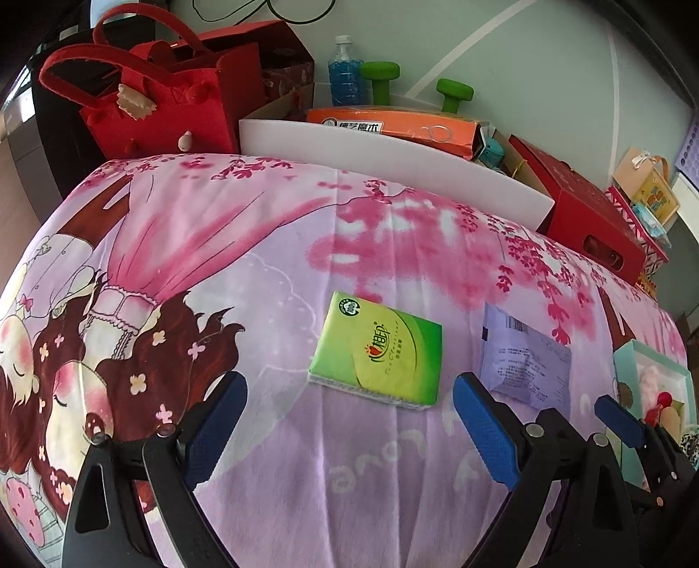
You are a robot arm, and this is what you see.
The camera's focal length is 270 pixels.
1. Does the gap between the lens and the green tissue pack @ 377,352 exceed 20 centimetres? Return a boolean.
false
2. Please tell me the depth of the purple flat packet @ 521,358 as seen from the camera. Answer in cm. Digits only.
12.9
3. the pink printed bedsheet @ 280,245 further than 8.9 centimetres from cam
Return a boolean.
true
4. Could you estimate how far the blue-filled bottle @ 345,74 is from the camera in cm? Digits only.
36.7
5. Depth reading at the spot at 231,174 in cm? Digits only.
23.4
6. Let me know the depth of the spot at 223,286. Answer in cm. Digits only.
15.8
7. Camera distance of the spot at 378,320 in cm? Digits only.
13.5
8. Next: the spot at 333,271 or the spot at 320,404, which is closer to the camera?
spot at 320,404
